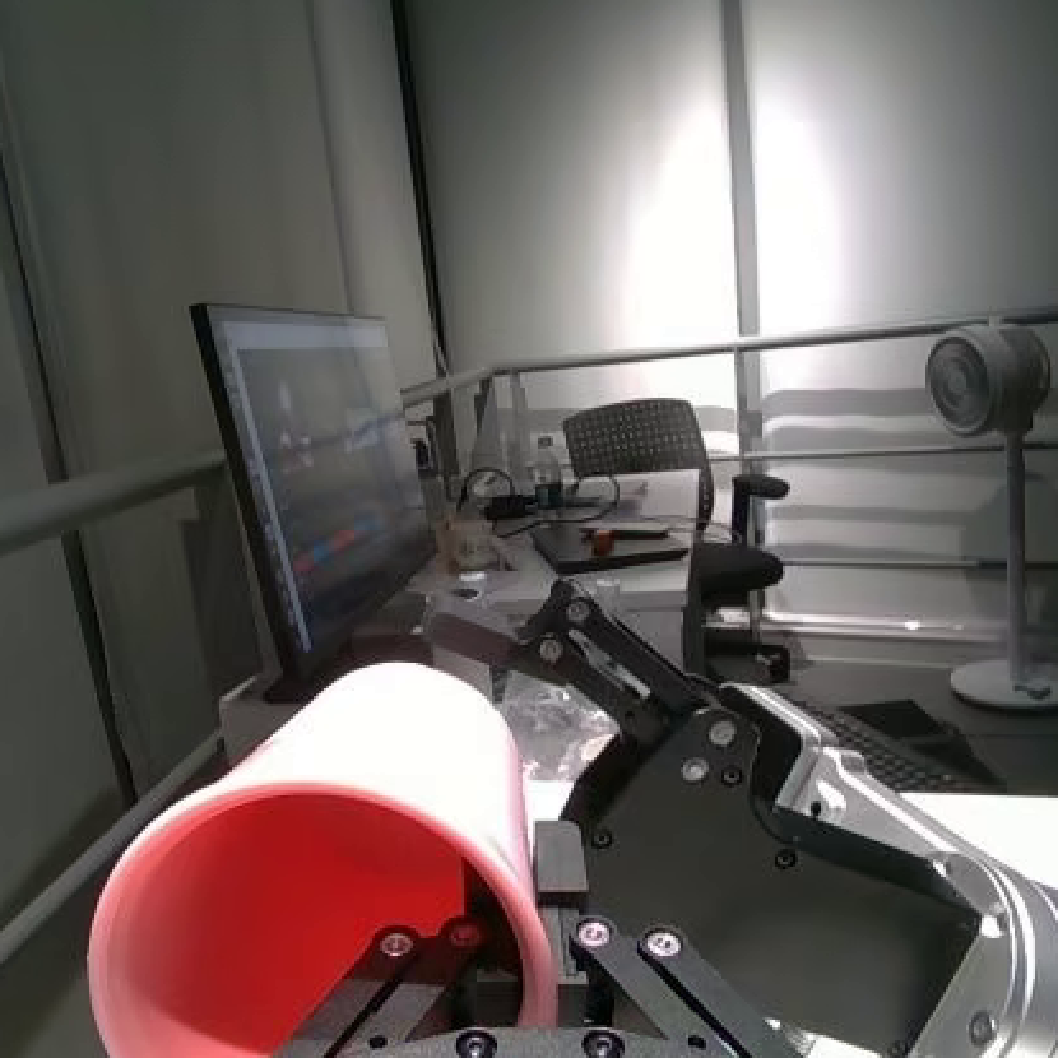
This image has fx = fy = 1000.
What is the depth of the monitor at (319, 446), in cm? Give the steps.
True span ≈ 35.2 cm
Edges: (286, 312), (361, 617)
Span in the image = √((361 − 286)² + (617 − 312)²) = 314 px
Depth = focal length × true span ÷ span in the image = 1000 × 35.2 ÷ 314 = 112.1 cm
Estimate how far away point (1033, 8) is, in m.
2.494
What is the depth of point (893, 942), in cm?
23.1
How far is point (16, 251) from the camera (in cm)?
116.5
